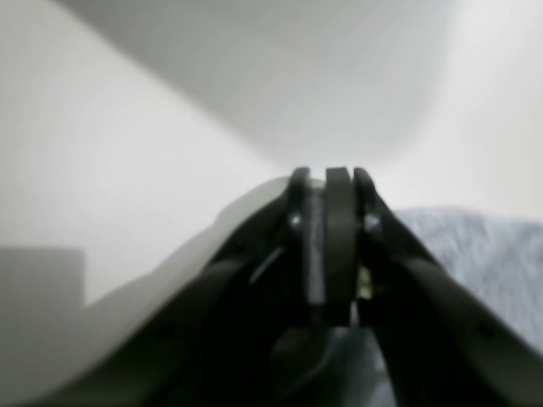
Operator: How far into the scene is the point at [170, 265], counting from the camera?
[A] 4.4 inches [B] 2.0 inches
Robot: A
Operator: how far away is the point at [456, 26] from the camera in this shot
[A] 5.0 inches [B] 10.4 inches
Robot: A
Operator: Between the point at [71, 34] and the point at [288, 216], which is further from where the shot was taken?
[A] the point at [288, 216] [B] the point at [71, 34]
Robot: B
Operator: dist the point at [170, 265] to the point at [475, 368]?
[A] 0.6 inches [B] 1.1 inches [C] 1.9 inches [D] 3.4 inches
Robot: D
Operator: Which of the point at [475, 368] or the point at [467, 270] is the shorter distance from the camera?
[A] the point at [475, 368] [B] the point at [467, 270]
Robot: A
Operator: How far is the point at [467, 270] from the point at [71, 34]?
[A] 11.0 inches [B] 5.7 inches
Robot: B
